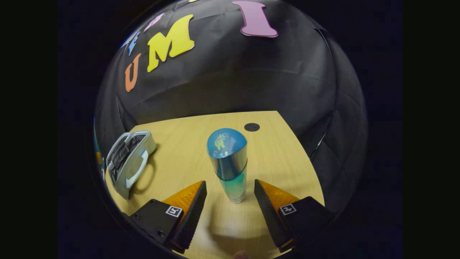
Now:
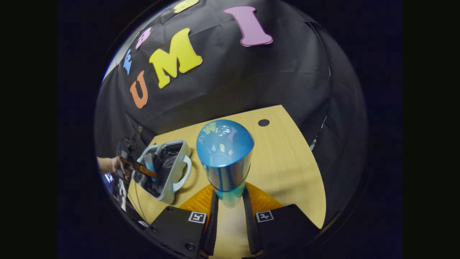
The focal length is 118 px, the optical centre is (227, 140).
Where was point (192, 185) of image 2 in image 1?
[143, 186]
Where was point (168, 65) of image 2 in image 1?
[161, 48]
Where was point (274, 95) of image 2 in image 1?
[271, 96]
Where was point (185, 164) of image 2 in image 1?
[142, 159]
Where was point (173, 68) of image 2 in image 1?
[164, 52]
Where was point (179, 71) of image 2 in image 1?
[169, 54]
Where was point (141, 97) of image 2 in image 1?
[131, 80]
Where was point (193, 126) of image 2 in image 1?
[171, 119]
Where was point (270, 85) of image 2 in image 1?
[267, 84]
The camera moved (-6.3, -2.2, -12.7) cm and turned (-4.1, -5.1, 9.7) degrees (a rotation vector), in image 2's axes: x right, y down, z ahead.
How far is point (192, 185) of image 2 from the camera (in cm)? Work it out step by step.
Match in image 1: (143, 186)
Lens distortion: too large to triangulate
Depth ~ 42.2 cm
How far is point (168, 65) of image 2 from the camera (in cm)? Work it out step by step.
Match in image 1: (161, 48)
Lens distortion: too large to triangulate
Depth ~ 50.1 cm
